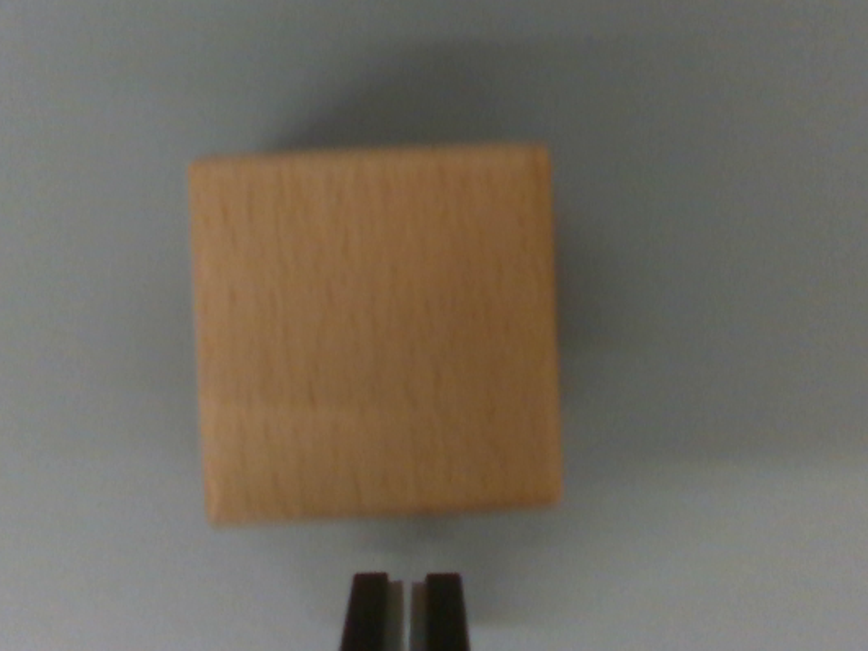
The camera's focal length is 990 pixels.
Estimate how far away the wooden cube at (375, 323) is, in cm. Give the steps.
Real size: about 4.4 cm
Endpoints: (367, 151), (385, 512)
Apparent size = sqrt((385 - 367)^2 + (512 - 151)^2) = 361 px
Distance = focal length * real size / apparent size = 990 * 4.4 / 361 = 12.1 cm
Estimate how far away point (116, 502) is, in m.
0.163
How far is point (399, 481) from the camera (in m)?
0.121
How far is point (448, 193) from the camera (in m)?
0.119
